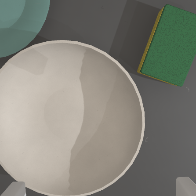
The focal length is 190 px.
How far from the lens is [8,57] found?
0.886 ft

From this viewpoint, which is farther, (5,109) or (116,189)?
(116,189)

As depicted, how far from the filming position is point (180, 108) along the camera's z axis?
0.888 feet

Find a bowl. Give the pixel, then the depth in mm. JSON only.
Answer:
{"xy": [64, 118], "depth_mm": 275}

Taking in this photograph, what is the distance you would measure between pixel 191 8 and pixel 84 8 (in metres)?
0.141

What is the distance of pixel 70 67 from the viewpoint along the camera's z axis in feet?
0.840

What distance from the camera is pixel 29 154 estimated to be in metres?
0.267

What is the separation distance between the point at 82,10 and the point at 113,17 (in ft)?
0.140

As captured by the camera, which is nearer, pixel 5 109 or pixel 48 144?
pixel 5 109

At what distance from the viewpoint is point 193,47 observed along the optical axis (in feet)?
0.752

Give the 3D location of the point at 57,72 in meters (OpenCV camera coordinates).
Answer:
(-0.055, -0.035, 0.260)

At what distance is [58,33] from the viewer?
0.263 meters

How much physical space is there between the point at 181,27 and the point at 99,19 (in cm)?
10.4

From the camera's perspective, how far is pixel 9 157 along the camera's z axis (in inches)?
9.83

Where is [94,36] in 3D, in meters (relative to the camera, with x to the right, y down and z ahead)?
(-0.005, -0.084, 0.261)

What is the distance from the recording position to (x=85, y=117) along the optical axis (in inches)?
10.78

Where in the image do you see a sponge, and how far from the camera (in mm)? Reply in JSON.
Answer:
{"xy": [173, 45], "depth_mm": 230}

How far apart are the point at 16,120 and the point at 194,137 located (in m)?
0.253
